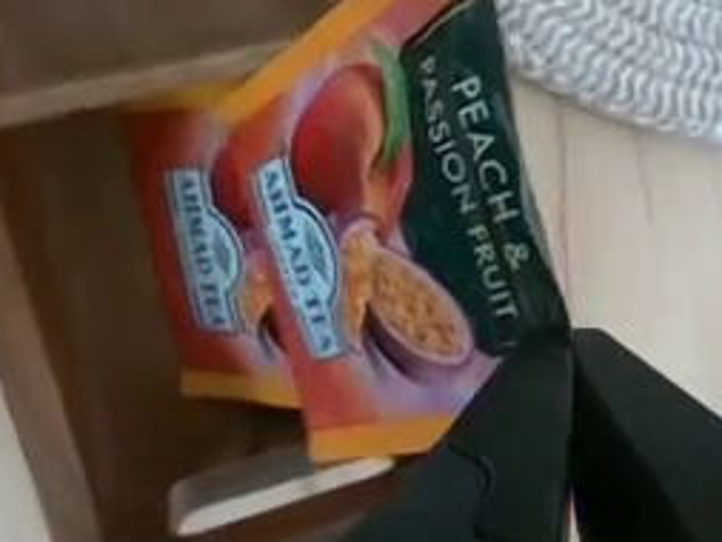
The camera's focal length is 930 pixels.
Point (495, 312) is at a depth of 12.2 centimetres.
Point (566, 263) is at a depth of 22.6 centimetres.
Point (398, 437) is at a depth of 14.4 centimetres.
